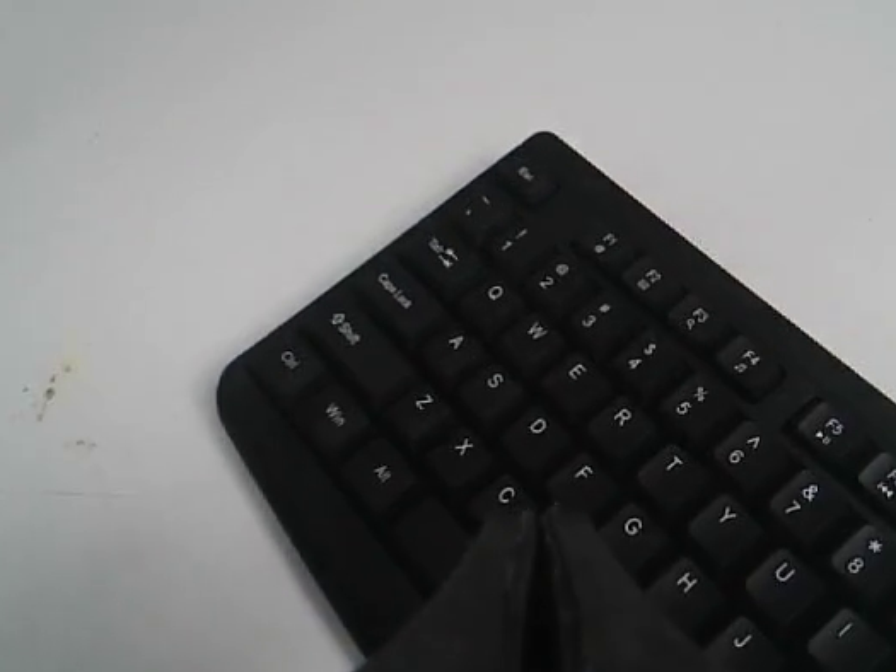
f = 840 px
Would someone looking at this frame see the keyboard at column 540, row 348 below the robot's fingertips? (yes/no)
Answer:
no
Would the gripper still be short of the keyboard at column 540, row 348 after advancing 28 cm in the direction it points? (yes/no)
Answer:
no
